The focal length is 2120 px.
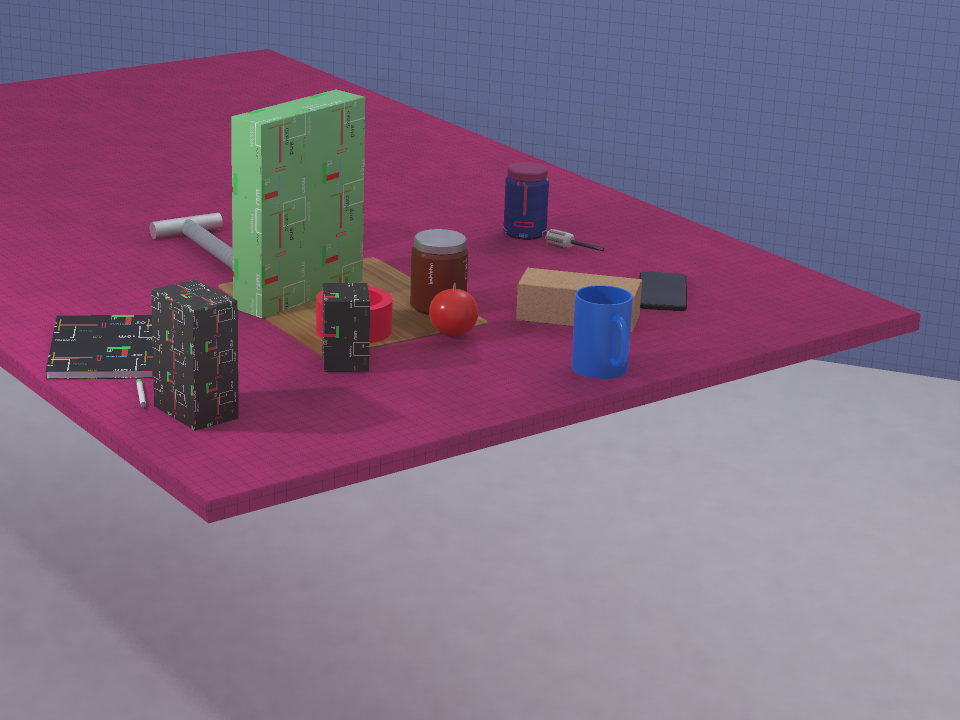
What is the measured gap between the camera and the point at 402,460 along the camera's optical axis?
2559 mm

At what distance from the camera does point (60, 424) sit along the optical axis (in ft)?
15.573

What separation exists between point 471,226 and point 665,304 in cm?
44.8

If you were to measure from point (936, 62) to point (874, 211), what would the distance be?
39.1 centimetres

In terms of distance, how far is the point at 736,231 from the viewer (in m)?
5.218

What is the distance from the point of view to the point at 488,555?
422.6 centimetres

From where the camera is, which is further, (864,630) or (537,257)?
(864,630)

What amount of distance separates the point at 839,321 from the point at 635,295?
310 mm

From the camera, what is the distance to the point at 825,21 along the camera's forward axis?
4971mm

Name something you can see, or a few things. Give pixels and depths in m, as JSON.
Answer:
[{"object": "screwdriver", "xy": [566, 240], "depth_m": 3.260}, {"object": "jar", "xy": [437, 266], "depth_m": 2.943}]

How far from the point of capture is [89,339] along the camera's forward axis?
2.823m

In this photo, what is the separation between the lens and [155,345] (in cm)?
261.5

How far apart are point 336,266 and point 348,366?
1.001 feet

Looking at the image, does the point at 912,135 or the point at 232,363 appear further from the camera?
the point at 912,135

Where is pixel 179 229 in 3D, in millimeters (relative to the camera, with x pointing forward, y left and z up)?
(3246, 460, 200)

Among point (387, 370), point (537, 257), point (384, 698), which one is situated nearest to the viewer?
point (387, 370)

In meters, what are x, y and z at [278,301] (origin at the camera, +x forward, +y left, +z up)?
(2.960, 0.281, 0.082)

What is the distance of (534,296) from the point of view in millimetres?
2959
